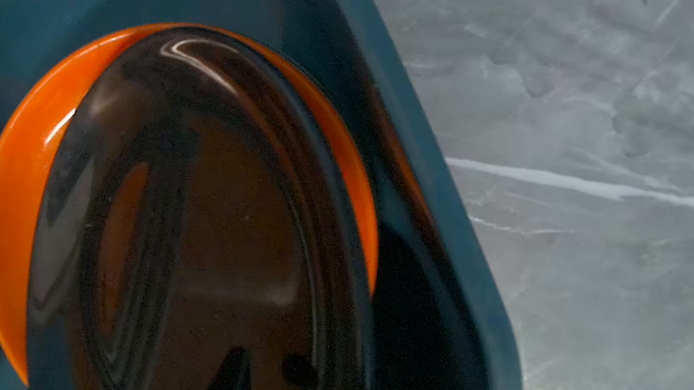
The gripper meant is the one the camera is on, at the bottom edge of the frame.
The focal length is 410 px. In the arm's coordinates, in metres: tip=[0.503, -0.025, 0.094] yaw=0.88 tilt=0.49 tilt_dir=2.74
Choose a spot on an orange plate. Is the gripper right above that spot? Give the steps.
Orange plate: pixel (14, 179)
Going straight down, the gripper lands at: (324, 265)
Error right in the image ≈ -0.118 m
Error up in the image ≈ 0.035 m
Image right, in the arm's axes = (cos(yaw), sin(yaw)) = (cos(0.88), sin(0.88)) = (0.637, 0.771)
Image up, in the arm's axes = (-sin(yaw), cos(yaw)) = (-0.771, 0.637)
Move = error right · image right + error up · image up = -0.118 · (0.637, 0.771) + 0.035 · (-0.771, 0.637) = (-0.102, -0.069) m
Target = tip + move = (0.503, -0.025) + (-0.102, -0.069) = (0.401, -0.094) m
Length of the move = √((-0.102)² + (-0.069)²) = 0.123 m
Lined up (within 0.02 m)? 0.123 ≥ 0.02, so no
